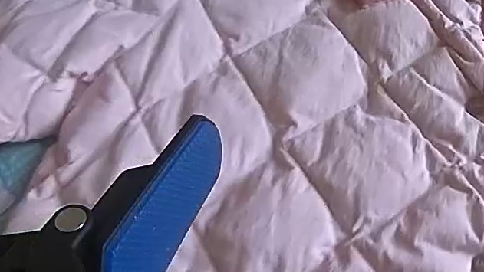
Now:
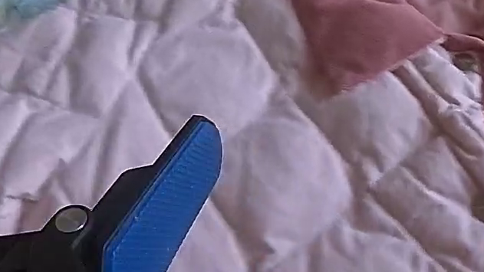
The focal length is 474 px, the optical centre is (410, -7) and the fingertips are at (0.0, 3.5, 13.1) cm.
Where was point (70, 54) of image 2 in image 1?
out of view
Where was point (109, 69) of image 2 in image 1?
out of view
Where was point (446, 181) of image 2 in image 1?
[446, 80]
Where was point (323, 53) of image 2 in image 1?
out of view
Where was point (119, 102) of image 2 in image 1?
[177, 5]
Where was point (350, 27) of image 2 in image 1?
out of view
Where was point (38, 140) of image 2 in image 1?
[104, 29]
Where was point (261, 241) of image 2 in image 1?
[286, 115]
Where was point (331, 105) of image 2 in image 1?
[356, 16]
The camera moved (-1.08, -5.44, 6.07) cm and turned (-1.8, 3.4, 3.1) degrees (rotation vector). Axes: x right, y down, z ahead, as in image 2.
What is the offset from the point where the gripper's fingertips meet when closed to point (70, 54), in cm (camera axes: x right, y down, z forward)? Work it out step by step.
In image 1: out of view, so can't triangulate
Depth by eye ≈ 23.9 cm
Right of the camera ≈ -21.4 cm
Down from the camera ≈ 3.8 cm
From the fingertips = (right, down, depth) - fingertips = (-21.4, 3.8, 23.9) - (0.0, 3.5, 13.1) = (-21.4, 0.3, 10.8) cm
Is that point where the fingertips would close? no
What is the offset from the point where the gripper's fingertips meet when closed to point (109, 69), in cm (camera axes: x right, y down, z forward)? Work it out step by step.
In image 1: out of view, so can't triangulate
Depth by eye ≈ 24.0 cm
Right of the camera ≈ -18.1 cm
Down from the camera ≈ 4.6 cm
From the fingertips = (right, down, depth) - fingertips = (-18.1, 4.6, 24.0) - (0.0, 3.5, 13.1) = (-18.1, 1.1, 10.9) cm
Is that point where the fingertips would close? no
